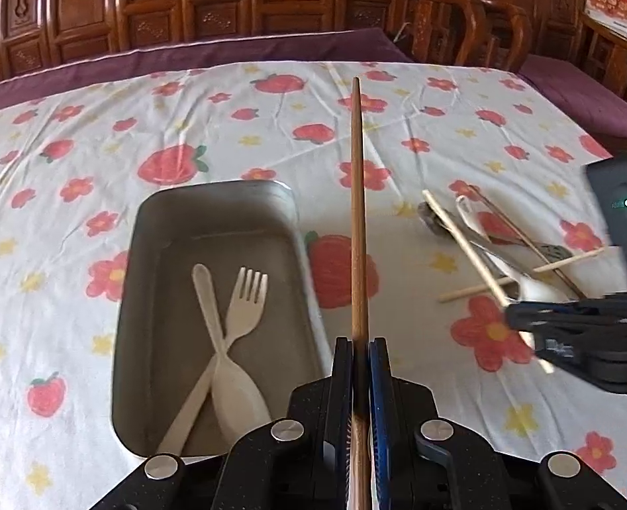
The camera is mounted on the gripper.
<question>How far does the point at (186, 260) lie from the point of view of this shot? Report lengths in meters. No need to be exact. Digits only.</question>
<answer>0.32</answer>
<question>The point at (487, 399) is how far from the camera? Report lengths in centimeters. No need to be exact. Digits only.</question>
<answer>25</answer>
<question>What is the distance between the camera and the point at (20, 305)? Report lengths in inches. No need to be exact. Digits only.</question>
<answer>11</answer>
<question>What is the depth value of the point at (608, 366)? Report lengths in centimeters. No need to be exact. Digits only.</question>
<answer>13</answer>
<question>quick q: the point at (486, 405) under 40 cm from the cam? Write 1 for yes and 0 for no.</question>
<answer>1</answer>
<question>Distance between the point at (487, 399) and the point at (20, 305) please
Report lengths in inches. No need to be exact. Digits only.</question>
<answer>15</answer>
